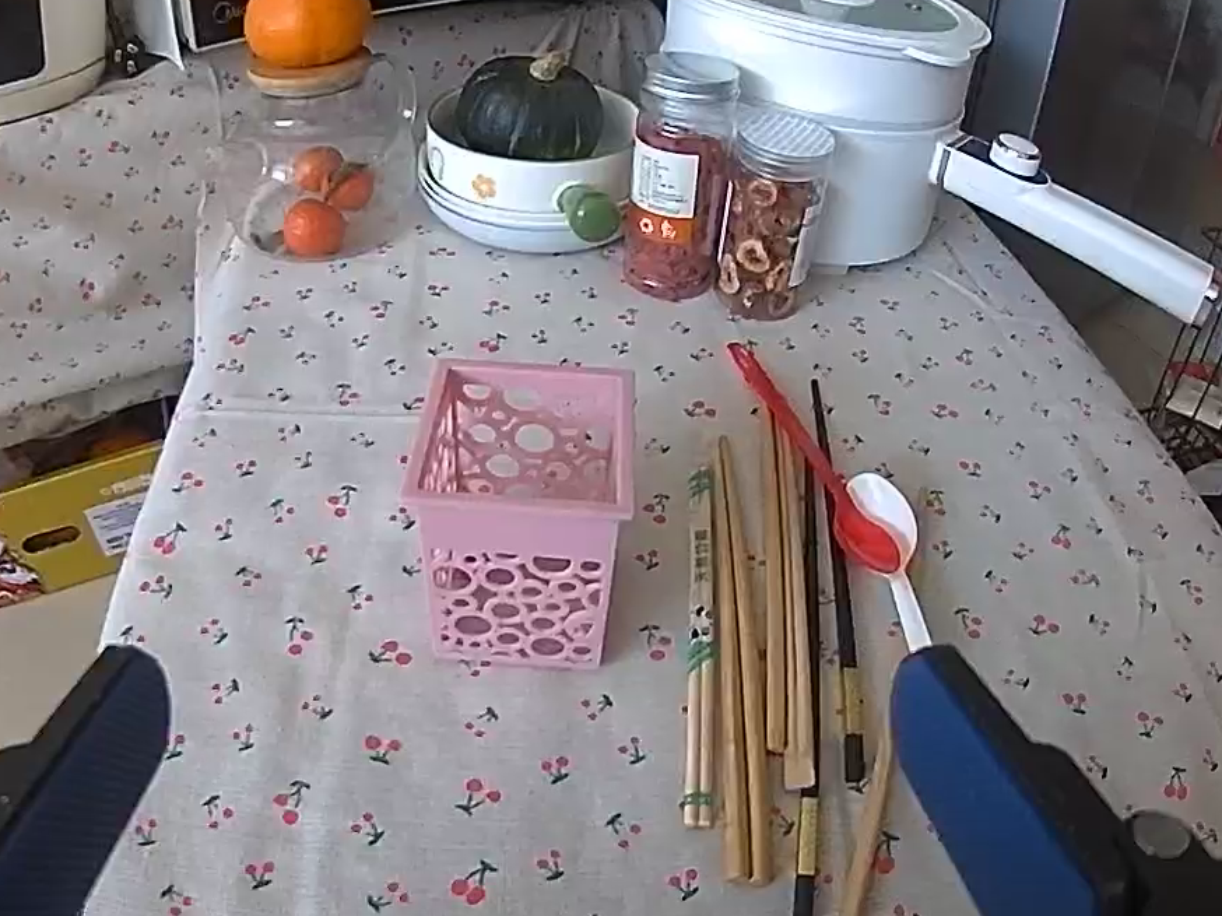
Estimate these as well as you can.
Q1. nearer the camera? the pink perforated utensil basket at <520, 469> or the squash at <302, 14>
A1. pink perforated utensil basket

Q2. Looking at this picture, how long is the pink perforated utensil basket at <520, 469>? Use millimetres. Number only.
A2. 117

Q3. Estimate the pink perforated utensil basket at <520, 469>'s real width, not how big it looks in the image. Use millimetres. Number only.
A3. 69

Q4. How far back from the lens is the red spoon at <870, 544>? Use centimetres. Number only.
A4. 37.0

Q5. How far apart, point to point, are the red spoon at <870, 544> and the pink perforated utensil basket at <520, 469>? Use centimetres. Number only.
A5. 16.5

